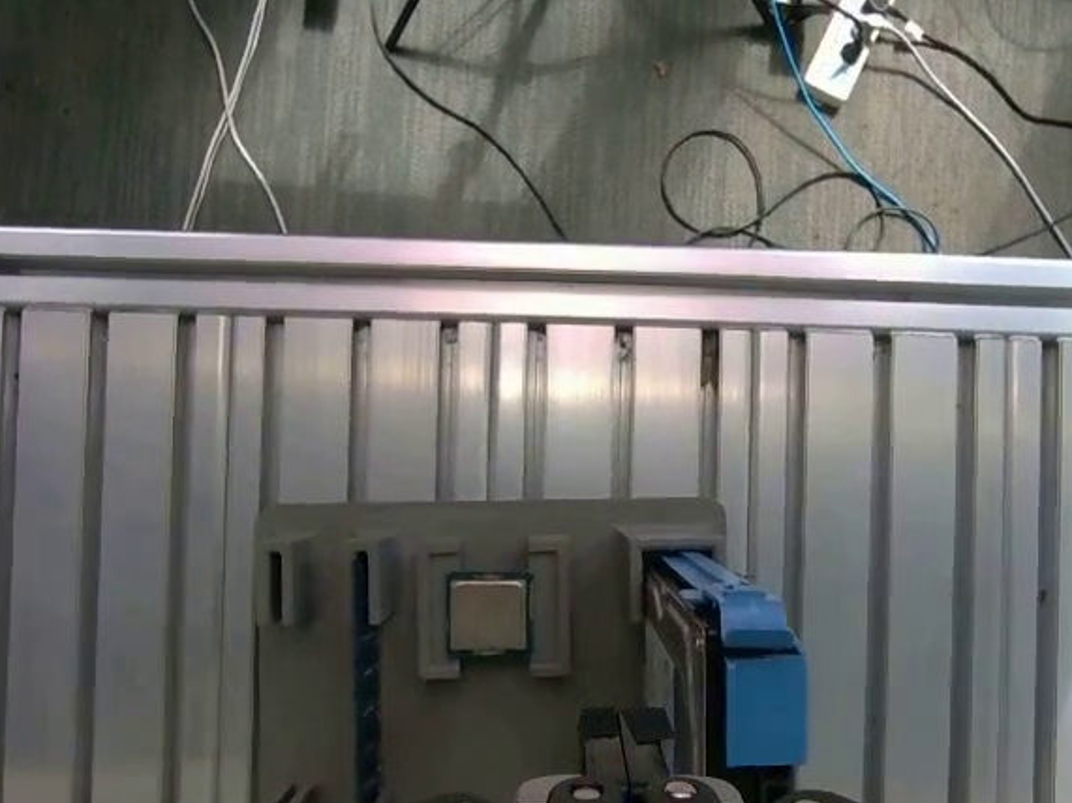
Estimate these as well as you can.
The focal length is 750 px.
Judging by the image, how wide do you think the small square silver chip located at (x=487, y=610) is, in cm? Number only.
3.3
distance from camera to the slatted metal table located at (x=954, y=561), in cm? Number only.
34.6
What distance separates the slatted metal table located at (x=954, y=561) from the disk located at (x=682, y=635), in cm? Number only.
20.3
